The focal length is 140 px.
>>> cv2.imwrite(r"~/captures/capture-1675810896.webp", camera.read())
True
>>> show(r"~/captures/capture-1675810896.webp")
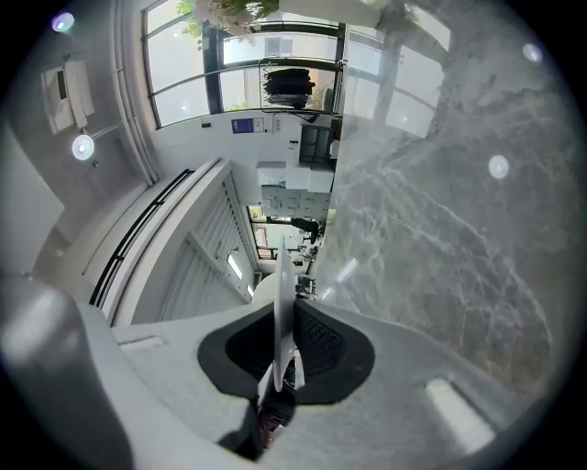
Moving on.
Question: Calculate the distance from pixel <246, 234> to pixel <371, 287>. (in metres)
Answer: 4.882

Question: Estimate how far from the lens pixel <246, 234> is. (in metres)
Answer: 4.803

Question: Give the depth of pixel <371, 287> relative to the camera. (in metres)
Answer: 0.244

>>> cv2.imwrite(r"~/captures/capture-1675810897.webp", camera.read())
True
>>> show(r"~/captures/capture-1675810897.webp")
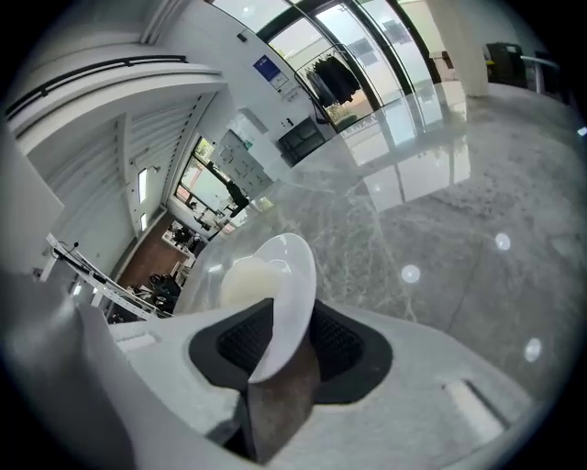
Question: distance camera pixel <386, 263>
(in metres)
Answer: 0.094

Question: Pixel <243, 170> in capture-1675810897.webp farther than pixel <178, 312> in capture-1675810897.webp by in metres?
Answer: 2.433

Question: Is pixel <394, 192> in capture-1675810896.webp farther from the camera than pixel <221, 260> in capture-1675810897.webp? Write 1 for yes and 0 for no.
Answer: 0

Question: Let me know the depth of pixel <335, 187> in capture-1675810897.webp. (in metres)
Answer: 0.200

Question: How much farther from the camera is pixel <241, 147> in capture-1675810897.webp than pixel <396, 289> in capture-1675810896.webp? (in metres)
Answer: 2.206

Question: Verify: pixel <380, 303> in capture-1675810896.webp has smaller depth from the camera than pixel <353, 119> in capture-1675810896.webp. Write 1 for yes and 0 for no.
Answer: 1

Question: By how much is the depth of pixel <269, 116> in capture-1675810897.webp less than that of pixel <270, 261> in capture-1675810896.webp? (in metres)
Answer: 3.566

